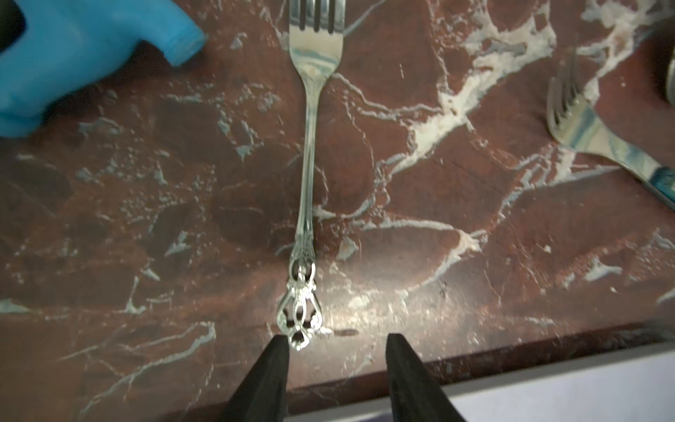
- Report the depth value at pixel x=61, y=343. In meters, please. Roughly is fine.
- 0.13m
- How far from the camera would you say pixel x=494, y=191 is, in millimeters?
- 138mm
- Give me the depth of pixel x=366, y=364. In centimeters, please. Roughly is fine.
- 15cm
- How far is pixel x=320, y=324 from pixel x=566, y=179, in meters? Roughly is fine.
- 0.17m
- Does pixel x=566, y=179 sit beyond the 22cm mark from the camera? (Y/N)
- N
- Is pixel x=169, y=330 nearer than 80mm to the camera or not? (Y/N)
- N
